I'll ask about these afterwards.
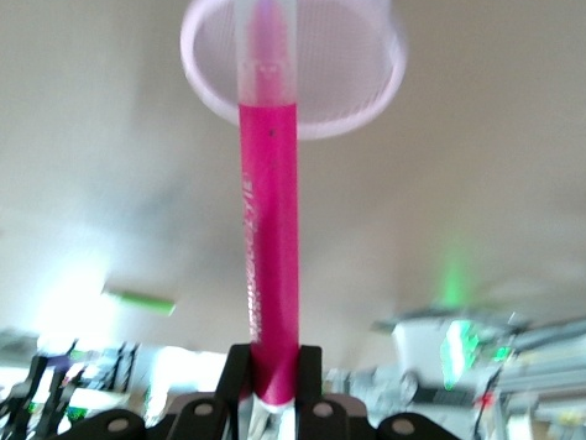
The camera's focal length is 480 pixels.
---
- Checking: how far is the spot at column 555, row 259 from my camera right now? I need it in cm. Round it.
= 58
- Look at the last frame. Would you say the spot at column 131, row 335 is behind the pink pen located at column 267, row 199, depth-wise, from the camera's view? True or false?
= True
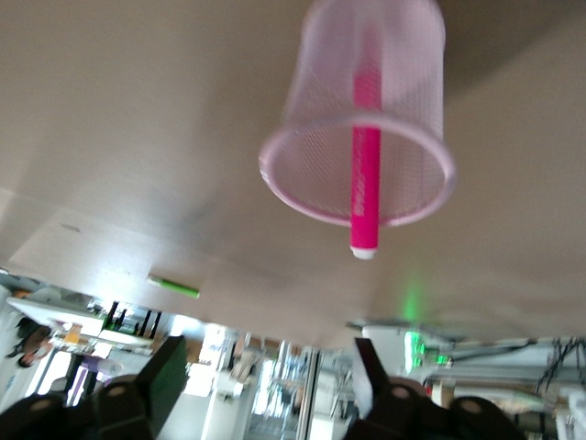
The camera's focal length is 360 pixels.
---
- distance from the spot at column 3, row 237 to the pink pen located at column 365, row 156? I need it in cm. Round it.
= 94
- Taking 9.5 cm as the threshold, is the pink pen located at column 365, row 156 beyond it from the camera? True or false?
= True
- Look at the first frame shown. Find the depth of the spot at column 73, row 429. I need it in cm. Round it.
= 11
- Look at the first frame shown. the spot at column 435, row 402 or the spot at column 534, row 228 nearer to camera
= spot at column 534, row 228
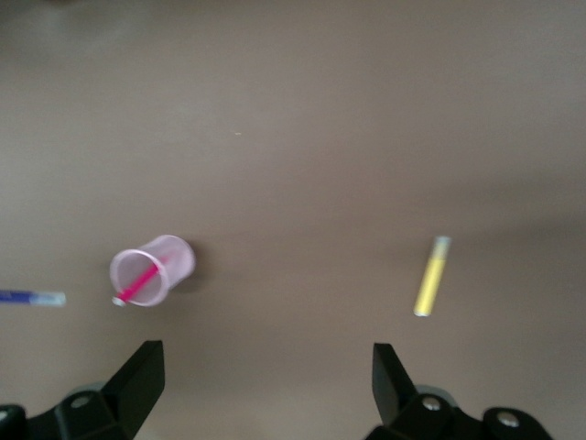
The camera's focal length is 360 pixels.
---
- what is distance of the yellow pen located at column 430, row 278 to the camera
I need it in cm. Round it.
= 55
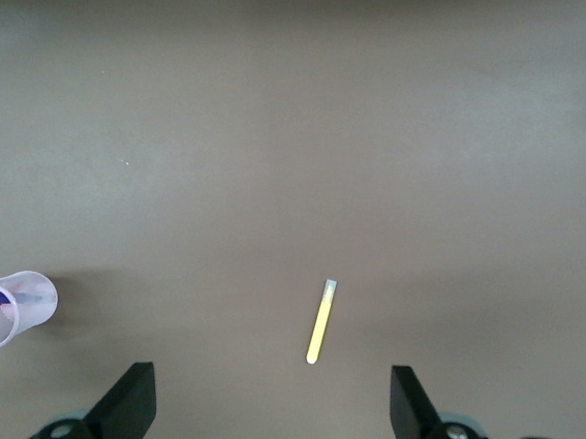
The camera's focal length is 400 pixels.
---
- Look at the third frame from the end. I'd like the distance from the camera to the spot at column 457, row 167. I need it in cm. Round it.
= 30
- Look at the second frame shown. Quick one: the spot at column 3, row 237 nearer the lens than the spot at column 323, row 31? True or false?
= False
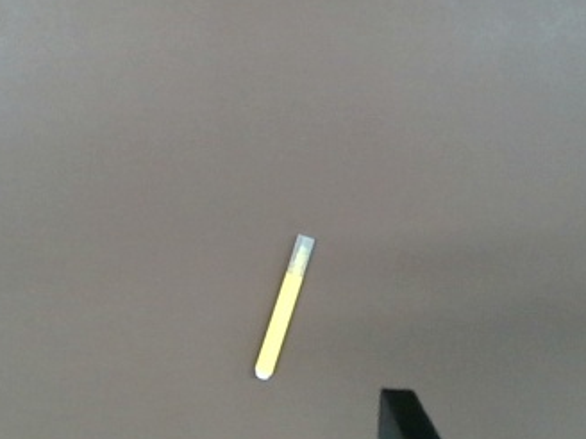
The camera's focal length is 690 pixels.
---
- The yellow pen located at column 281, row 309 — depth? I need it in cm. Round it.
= 63
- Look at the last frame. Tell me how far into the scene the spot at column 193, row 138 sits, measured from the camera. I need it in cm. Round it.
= 60
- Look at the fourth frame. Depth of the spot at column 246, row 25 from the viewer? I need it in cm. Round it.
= 60
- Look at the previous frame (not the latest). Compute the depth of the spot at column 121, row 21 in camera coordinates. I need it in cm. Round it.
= 59
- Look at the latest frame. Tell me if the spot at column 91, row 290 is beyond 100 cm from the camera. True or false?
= False
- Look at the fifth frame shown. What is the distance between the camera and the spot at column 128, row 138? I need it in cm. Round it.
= 59
